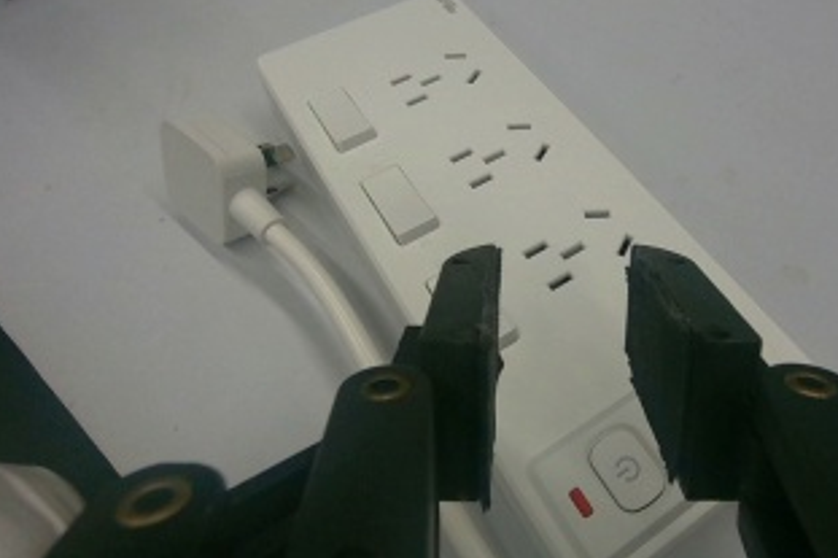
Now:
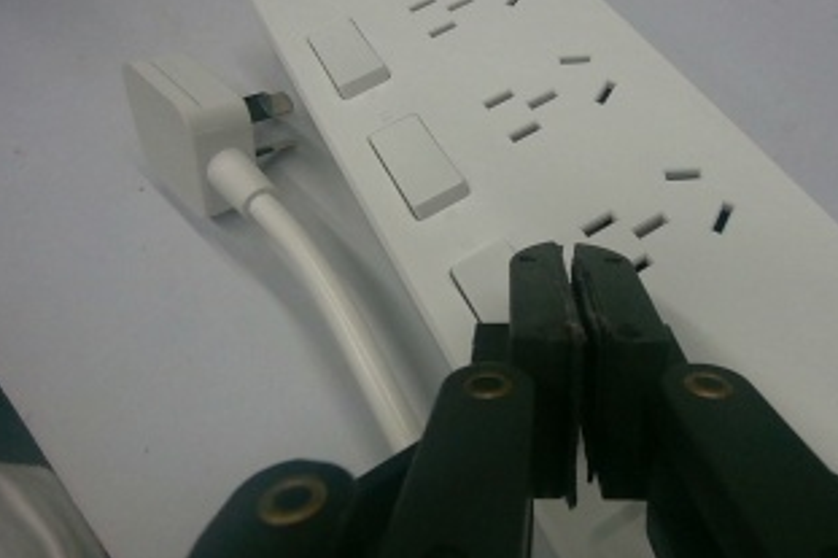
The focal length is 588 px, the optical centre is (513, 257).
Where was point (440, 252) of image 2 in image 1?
[418, 270]
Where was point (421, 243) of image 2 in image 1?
[404, 264]
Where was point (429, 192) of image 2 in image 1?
[409, 225]
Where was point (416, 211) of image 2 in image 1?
[399, 239]
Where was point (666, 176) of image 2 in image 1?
[585, 215]
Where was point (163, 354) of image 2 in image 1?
[186, 353]
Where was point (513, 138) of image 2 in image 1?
[472, 185]
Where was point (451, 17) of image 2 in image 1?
[423, 91]
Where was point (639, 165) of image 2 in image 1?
[566, 207]
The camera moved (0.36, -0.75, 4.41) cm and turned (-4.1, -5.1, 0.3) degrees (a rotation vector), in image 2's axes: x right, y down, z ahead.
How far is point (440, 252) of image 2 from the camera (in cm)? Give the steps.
Match in image 1: (418, 270)
Lens distortion: small
Corrected for the turn = (418, 270) rotated by (4.1, 5.1, -0.3) degrees = (471, 228)
Parallax in x = 471 - 440 = 31 px
Pixels from centre = 471 - 513 = -42 px
Depth = (focal length * move right - pixels from centre * move ahead) / parallax = (588 * 0.36 - (-42) * 4.41) / 31 = (211.68 - (-185.22)) / 31 = 396.9 / 31 = 12.8 cm
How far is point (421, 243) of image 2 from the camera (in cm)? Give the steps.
Match in image 1: (404, 264)
Lens distortion: small
Corrected for the turn = (404, 264) rotated by (4.1, 5.1, -0.3) degrees = (457, 222)
Parallax in x = 457 - 421 = 36 px
Pixels from centre = 457 - 513 = -56 px
Depth = (focal length * move right - pixels from centre * move ahead) / parallax = (588 * 0.36 - (-56) * 4.41) / 36 = (211.68 - (-246.96)) / 36 = 458.64 / 36 = 12.7 cm
